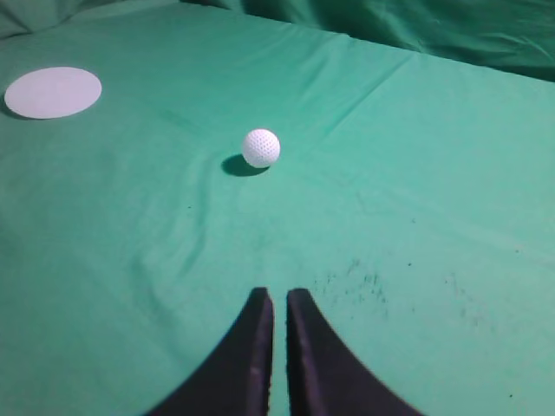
What depth does the camera see the spot at pixel (385, 186) at in centimetres? Number only.
42.5
For this image, determine the depth of the spot at pixel (451, 328). Use centimetres. Number only.
30.5
Between the ball @ (261, 146) and the plate @ (52, 92), what's closest to the camera?
ball
Assess if the spot at pixel (178, 42) is at a larger distance from the camera than the spot at pixel (151, 360). Write 1 for yes and 0 for no.
1
Please determine whether the spot at pixel (8, 312) is closer to the camera than the spot at pixel (299, 56). Write 1 for yes and 0 for no.
1
Can you estimate how far the plate @ (52, 92) is from the ball @ (261, 146) in centimetres? Number only.
32.6
Compute the norm of the vector from the spot at pixel (178, 42) to the spot at pixel (451, 328). Use centimetres. Number only.
61.1
